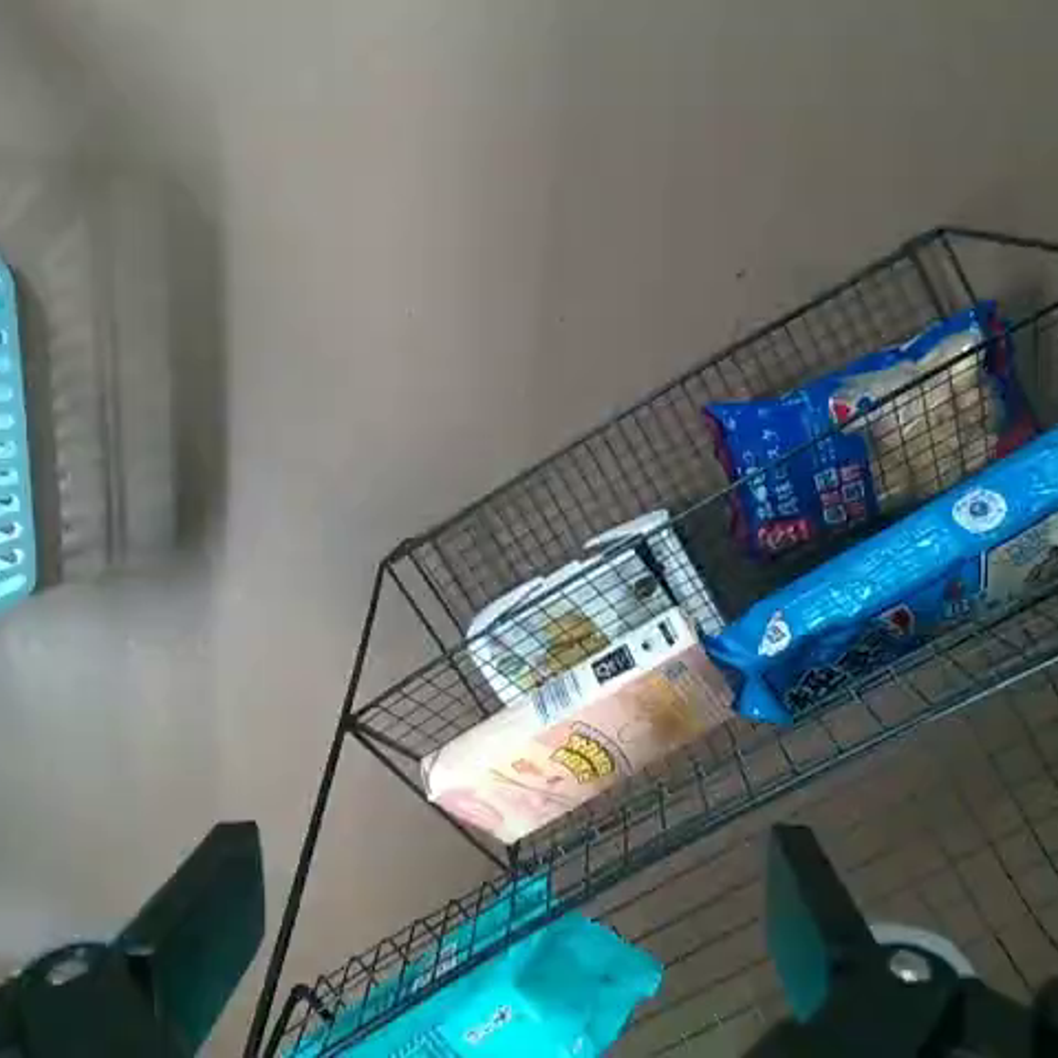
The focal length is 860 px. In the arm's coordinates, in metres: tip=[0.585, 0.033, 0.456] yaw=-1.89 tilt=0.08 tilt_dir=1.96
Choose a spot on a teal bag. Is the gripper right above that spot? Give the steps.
Teal bag: pixel (519, 992)
Where the gripper would land: (595, 504)
Gap right in the picture ~ -0.010 m
Gap up in the picture ~ -0.085 m
Picture right, in the arm's axes = (cos(yaw), sin(yaw)) = (cos(-1.89), sin(-1.89)) = (-0.314, -0.949)
Picture up, in the arm's axes = (-sin(yaw), cos(yaw)) = (0.949, -0.314)
Move = gap right * picture right + gap up * picture up = -0.010 * (-0.314, -0.949) + (-0.085) * (0.949, -0.314) = (-0.078, 0.036) m
New position = tip + move = (0.585, 0.033) + (-0.078, 0.036) = (0.507, 0.069) m
Distance to move = sqrt((-0.078)**2 + 0.036**2) = 0.086 m
Lined up (within 0.02 m)? 0.086 >= 0.02, so no
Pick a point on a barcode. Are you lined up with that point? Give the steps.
Barcode: pixel (554, 697)
Where the gripper would land: (595, 504)
Gap right in the picture ~ -0.014 m
Gap up in the picture ~ -0.068 m
Picture right, in the arm's axes = (cos(yaw), sin(yaw)) = (cos(-1.89), sin(-1.89)) = (-0.314, -0.949)
Picture up, in the arm's axes = (-sin(yaw), cos(yaw)) = (0.949, -0.314)
Move = gap right * picture right + gap up * picture up = -0.014 * (-0.314, -0.949) + (-0.068) * (0.949, -0.314) = (-0.060, 0.035) m
New position = tip + move = (0.585, 0.033) + (-0.060, 0.035) = (0.525, 0.068) m
Distance to move = sqrt((-0.060)**2 + 0.035**2) = 0.069 m
Lined up (within 0.02 m)? 0.069 >= 0.02, so no
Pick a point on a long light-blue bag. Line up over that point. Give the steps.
Long light-blue bag: pixel (951, 565)
Where the gripper would land: (595, 504)
Gap right in the picture ~ 0.166 m
Gap up in the picture ~ 0.000 m
Picture right, in the arm's axes = (cos(yaw), sin(yaw)) = (cos(-1.89), sin(-1.89)) = (-0.314, -0.949)
Picture up, in the arm's axes = (-sin(yaw), cos(yaw)) = (0.949, -0.314)
Move = gap right * picture right + gap up * picture up = 0.166 * (-0.314, -0.949) + 0.000 * (0.949, -0.314) = (-0.052, -0.158) m
New position = tip + move = (0.585, 0.033) + (-0.052, -0.158) = (0.533, -0.125) m
Distance to move = sqrt((-0.052)**2 + (-0.158)**2) = 0.166 m
Lined up before the move (within 0.02 m)? 0.166 >= 0.02, so no
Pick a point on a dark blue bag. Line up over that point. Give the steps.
Dark blue bag: pixel (860, 452)
Where the gripper would land: (595, 504)
Gap right in the picture ~ 0.161 m
Gap up in the picture ~ 0.041 m
Picture right, in the arm's axes = (cos(yaw), sin(yaw)) = (cos(-1.89), sin(-1.89)) = (-0.314, -0.949)
Picture up, in the arm's axes = (-sin(yaw), cos(yaw)) = (0.949, -0.314)
Move = gap right * picture right + gap up * picture up = 0.161 * (-0.314, -0.949) + 0.041 * (0.949, -0.314) = (-0.012, -0.166) m
New position = tip + move = (0.585, 0.033) + (-0.012, -0.166) = (0.573, -0.133) m
Distance to move = sqrt((-0.012)**2 + (-0.166)**2) = 0.166 m
Lined up before the move (within 0.02 m)? 0.166 >= 0.02, so no
